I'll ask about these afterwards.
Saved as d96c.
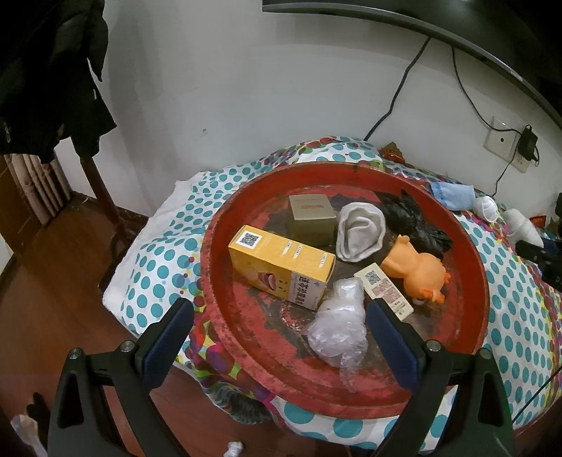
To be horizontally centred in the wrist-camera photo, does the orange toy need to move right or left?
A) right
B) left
B
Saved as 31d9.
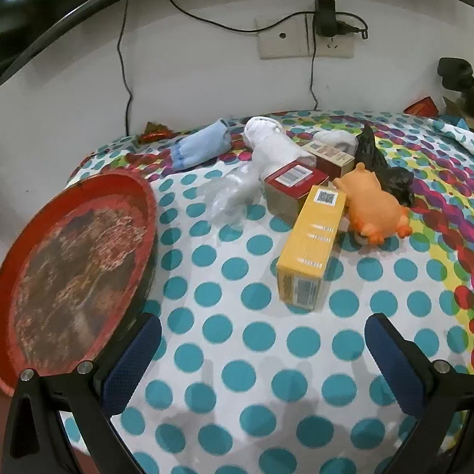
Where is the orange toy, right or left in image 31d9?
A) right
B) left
A
